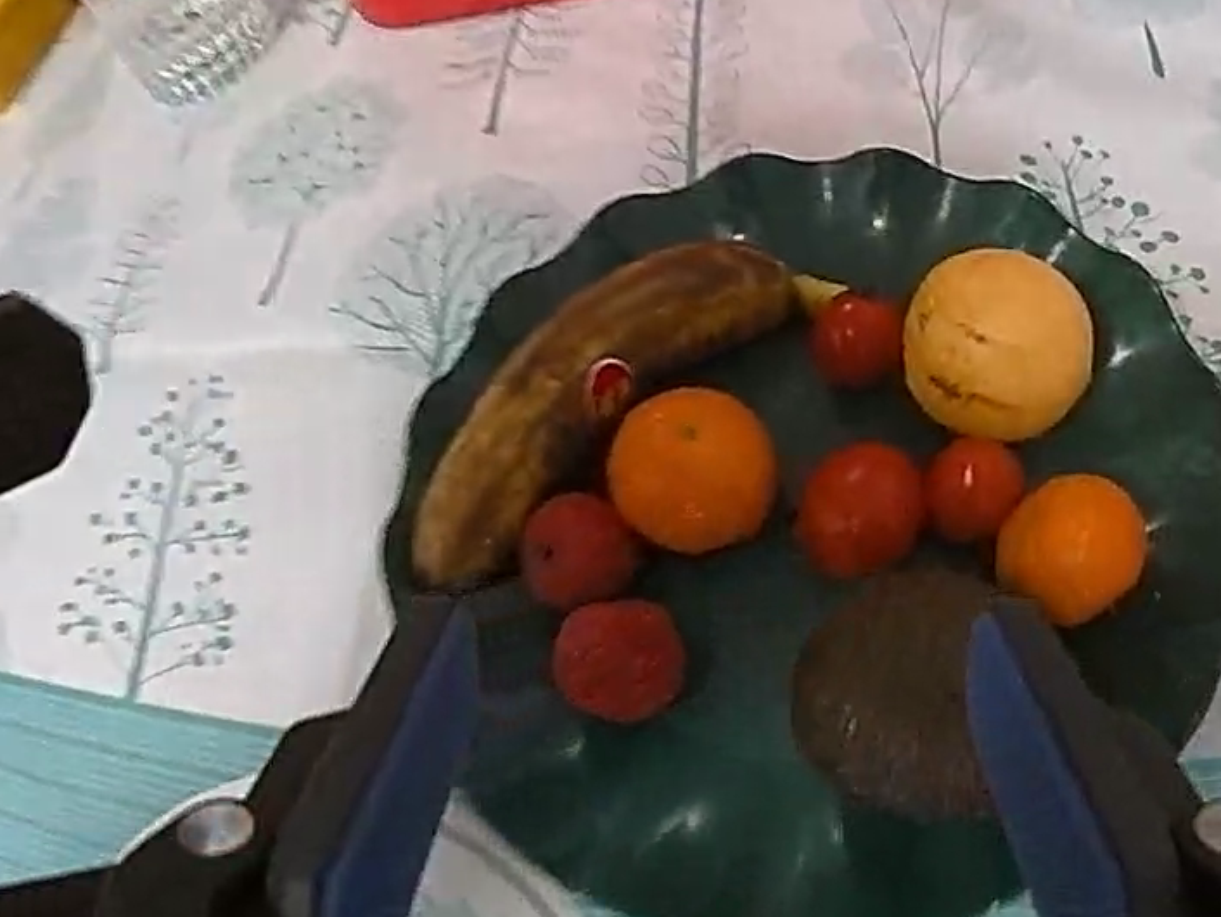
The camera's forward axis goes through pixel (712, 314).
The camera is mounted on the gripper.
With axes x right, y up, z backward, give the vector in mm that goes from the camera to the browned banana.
(-17, 9, -309)
